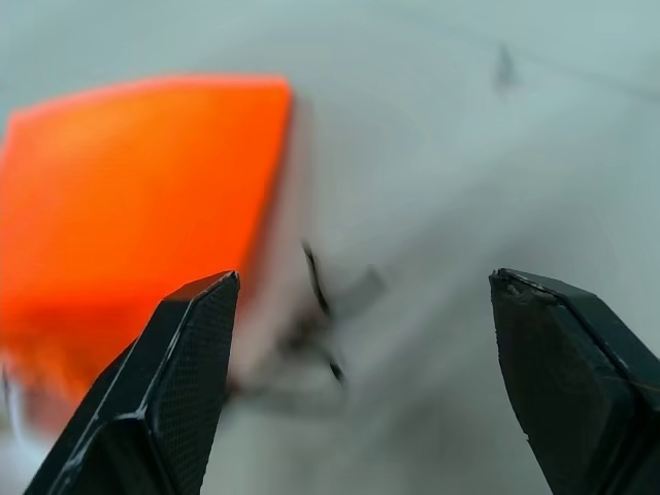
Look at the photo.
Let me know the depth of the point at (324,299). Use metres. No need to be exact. About 0.15 m from the camera.
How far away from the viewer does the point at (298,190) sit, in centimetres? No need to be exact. Looks like 17 cm.
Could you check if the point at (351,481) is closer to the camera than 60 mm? No.
